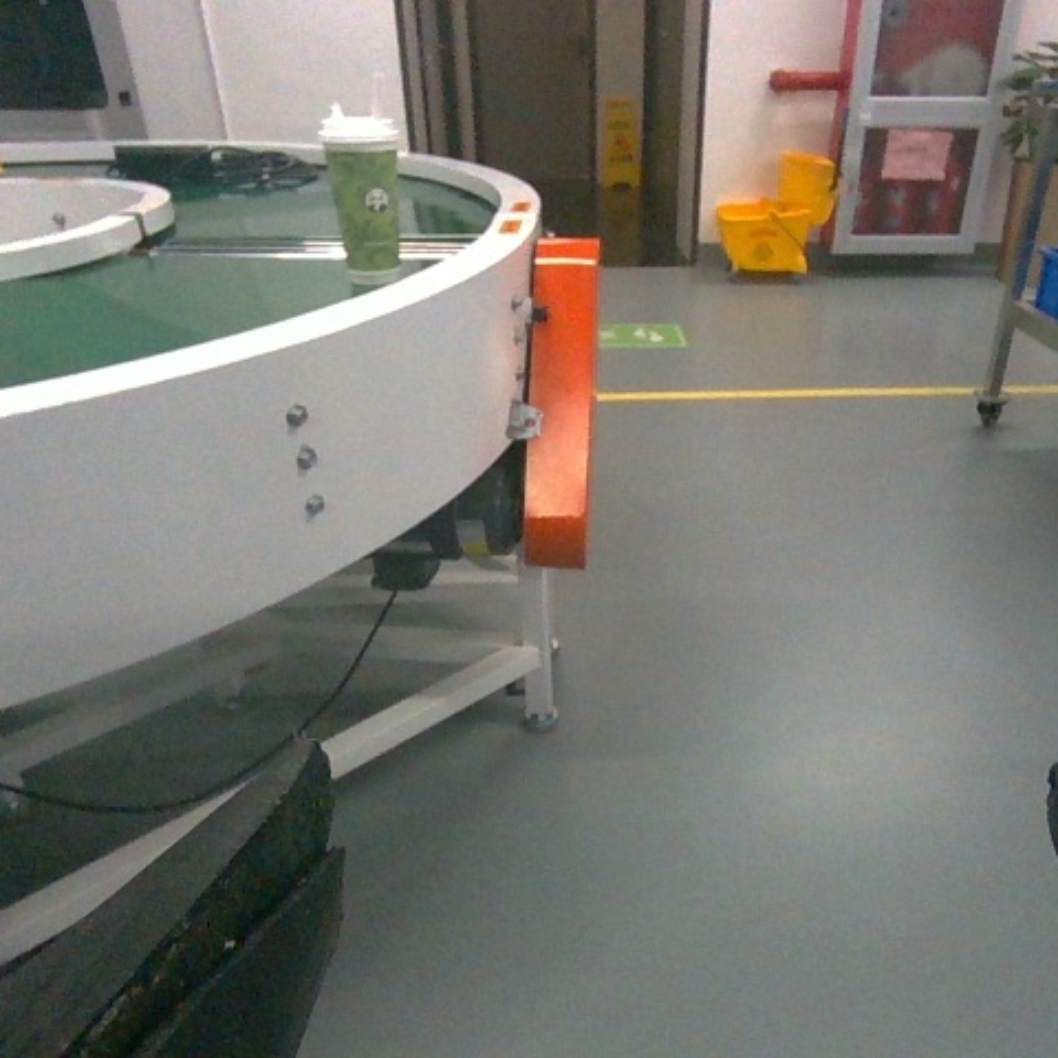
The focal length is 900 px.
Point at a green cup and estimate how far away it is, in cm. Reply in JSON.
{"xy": [358, 144], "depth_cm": 98.1}
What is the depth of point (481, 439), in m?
1.060
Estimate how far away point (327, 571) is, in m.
0.862
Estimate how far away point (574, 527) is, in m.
1.172
